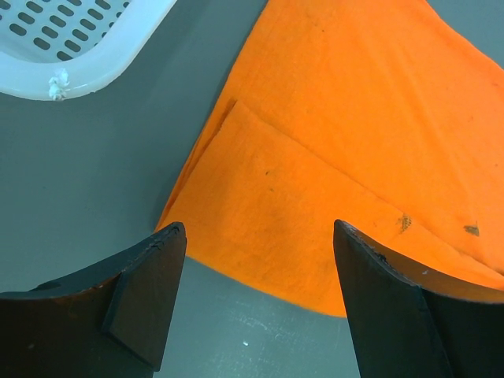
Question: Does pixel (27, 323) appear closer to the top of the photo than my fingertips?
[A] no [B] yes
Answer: A

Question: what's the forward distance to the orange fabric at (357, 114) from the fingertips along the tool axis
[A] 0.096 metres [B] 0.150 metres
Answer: B

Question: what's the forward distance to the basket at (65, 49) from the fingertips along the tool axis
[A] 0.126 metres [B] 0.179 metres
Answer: A

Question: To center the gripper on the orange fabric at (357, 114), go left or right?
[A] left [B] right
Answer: B

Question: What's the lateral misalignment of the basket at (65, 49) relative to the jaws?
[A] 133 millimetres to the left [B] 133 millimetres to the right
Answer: A

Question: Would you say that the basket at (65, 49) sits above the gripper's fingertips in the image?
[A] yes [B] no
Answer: A

